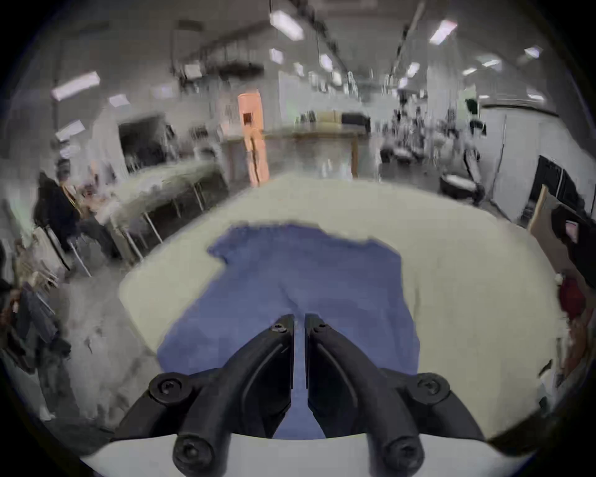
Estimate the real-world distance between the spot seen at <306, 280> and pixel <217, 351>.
24.6 cm

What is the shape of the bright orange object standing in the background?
It is a tall, upright rectangle, like a door or panel.

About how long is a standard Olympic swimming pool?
50 metres

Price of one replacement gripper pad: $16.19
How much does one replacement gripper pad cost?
$16.19

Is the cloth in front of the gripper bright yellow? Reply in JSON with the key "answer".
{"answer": "no"}

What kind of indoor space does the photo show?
It shows a large, open workshop or lab-like room with rows of ceiling lights.

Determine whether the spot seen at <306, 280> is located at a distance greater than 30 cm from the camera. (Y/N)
Y

